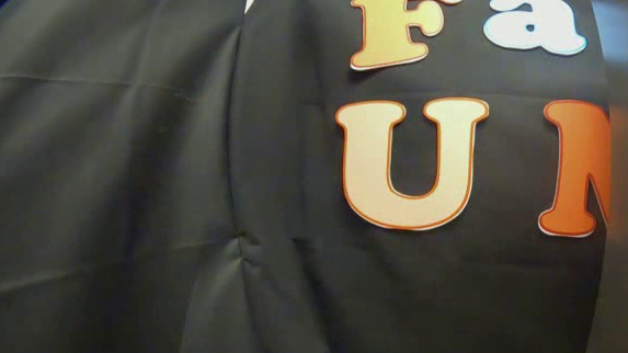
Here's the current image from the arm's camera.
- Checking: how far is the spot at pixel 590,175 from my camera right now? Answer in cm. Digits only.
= 51.3
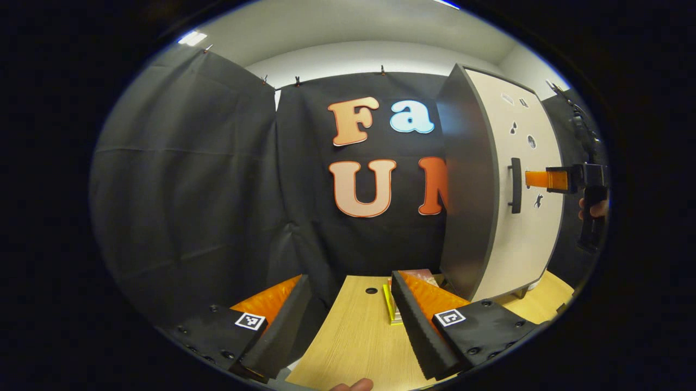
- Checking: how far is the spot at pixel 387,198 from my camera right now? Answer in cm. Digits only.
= 82.9
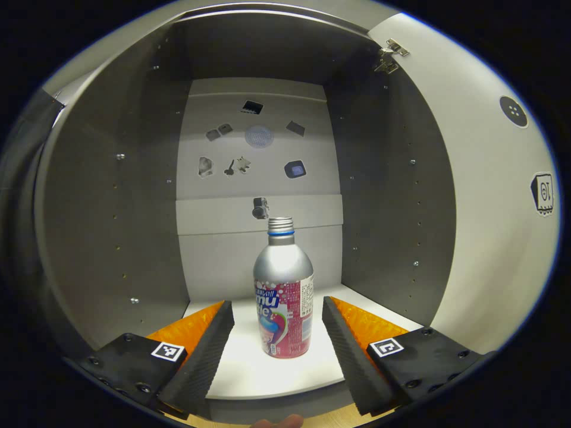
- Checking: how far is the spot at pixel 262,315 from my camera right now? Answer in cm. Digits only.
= 17.6
